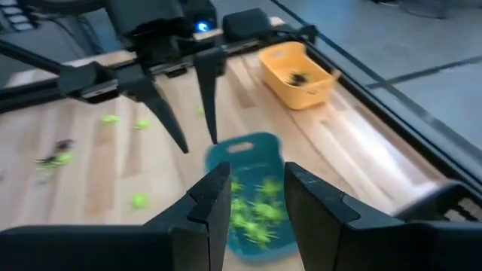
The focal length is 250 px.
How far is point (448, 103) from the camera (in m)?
1.666
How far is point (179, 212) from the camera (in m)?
0.063
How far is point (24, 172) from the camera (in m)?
0.401
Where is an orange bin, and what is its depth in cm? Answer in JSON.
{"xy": [317, 89], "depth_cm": 42.5}
